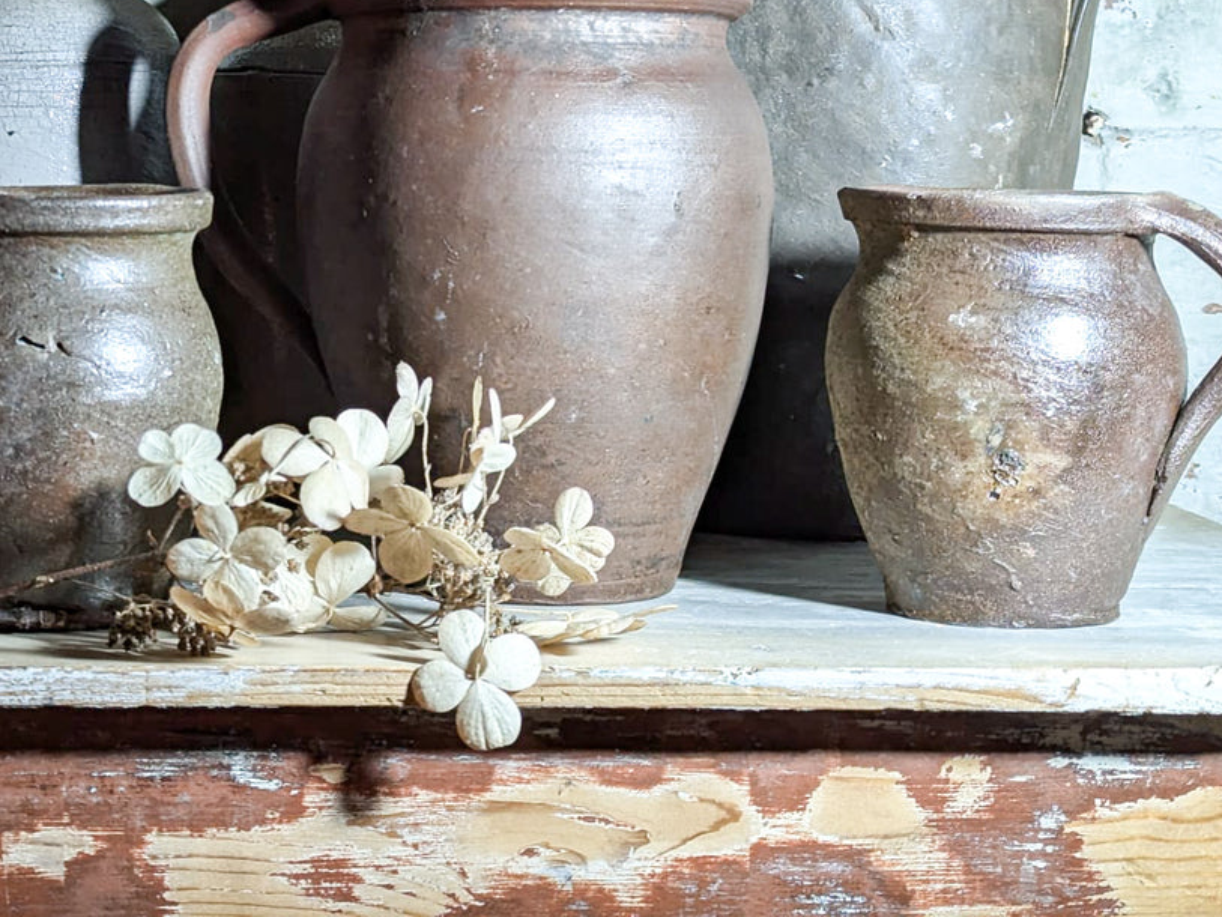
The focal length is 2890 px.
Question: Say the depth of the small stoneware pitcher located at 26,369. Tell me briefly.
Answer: 90.1 centimeters.

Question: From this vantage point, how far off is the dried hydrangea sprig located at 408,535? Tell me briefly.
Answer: Looks like 88.7 centimeters.

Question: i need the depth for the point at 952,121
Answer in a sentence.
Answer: I'd estimate 105.2 centimeters.

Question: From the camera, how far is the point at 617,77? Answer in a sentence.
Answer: I'd estimate 94.4 centimeters.

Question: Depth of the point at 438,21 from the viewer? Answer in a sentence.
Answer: The camera is 96.0 centimeters from the point at 438,21.

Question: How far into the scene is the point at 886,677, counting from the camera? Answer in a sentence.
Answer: The point at 886,677 sits about 84.7 centimeters away.

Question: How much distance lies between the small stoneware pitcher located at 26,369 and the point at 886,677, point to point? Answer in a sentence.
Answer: That's roughly 27.5 centimeters.

